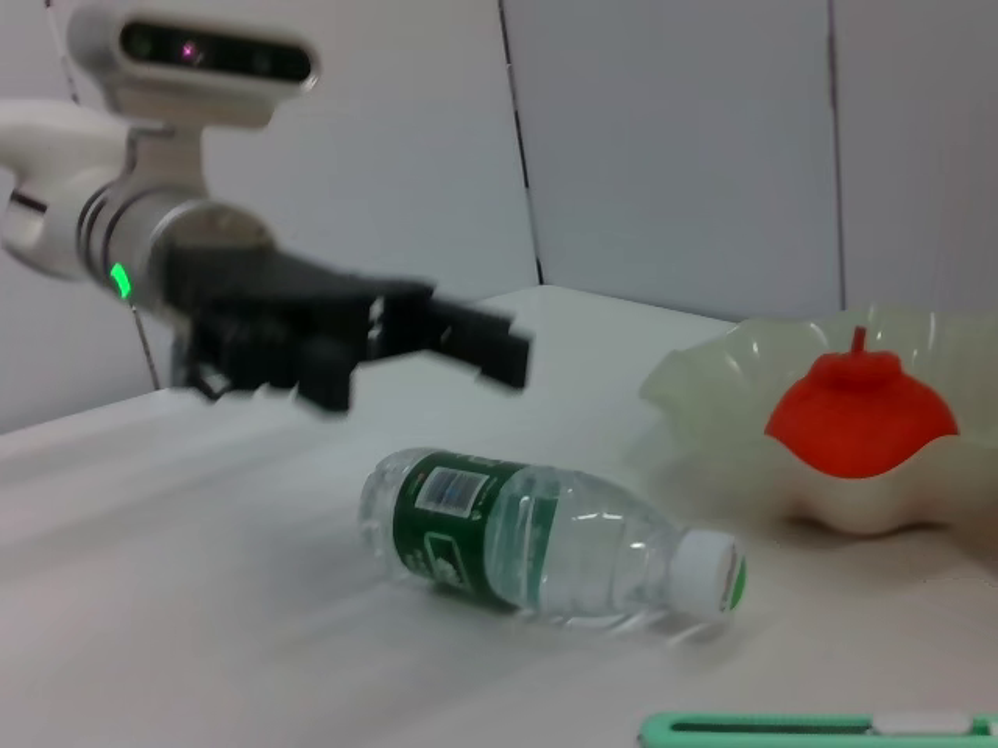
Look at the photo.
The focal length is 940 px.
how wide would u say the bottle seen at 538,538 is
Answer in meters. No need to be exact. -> approximately 0.06 m
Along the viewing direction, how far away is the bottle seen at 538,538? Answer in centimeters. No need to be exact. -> approximately 38 cm
